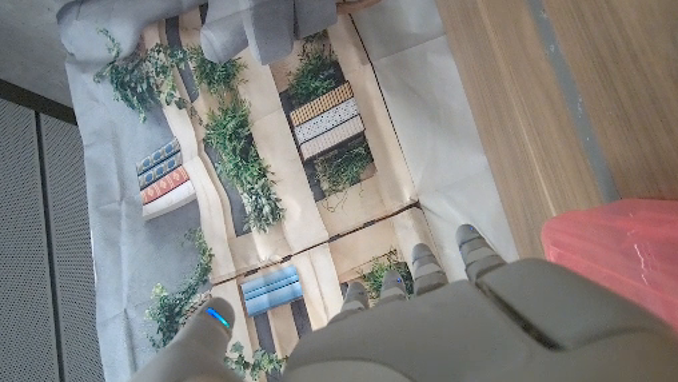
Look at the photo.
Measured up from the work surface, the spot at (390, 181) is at 0.164 m.
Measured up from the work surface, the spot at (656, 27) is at 0.000 m.
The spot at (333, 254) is 0.306 m above the work surface.
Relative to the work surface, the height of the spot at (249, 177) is 0.436 m.
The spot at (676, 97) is 0.000 m above the work surface.
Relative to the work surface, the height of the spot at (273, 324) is 0.463 m.
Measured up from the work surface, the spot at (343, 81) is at 0.197 m.
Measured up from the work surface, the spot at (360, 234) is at 0.245 m.
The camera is 0.130 m above the work surface.
